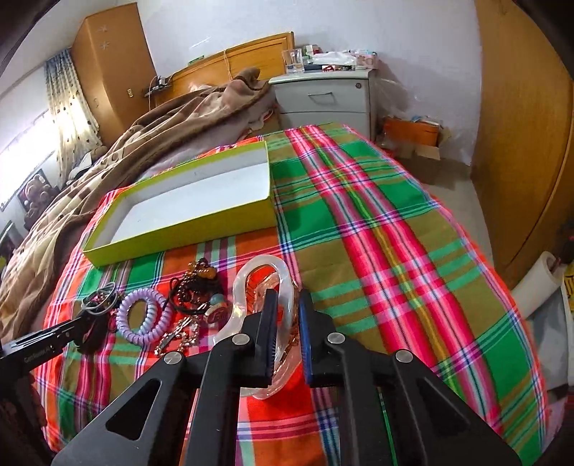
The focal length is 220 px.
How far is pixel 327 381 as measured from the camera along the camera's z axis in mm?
64

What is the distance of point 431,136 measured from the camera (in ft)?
2.633

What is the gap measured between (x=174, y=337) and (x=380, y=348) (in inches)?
5.95

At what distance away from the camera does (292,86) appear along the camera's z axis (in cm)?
71.9

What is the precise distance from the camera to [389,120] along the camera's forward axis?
2.774 feet

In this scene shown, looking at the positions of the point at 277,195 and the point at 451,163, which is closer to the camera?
the point at 277,195

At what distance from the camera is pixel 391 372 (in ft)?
0.201

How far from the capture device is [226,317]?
155 mm

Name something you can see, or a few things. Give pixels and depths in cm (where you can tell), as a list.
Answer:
- grey nightstand [323, 96]: 71.2 cm
- clear plastic headband [266, 272]
- wooden wardrobe [520, 143]
- purple coil [144, 315]: 16.5 cm

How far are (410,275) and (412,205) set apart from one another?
8.4 centimetres

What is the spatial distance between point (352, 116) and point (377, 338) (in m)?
0.834

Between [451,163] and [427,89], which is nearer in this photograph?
[427,89]

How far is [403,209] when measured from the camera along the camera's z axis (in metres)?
0.195

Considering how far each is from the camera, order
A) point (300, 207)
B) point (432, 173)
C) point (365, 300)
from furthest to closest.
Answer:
point (432, 173), point (300, 207), point (365, 300)

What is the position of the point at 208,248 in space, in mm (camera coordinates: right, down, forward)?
(-76, 7, 211)

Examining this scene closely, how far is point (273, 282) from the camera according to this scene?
0.146m

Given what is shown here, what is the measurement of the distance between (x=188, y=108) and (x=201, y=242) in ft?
3.603

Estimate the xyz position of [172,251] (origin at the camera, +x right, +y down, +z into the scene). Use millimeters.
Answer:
(-123, 12, 217)
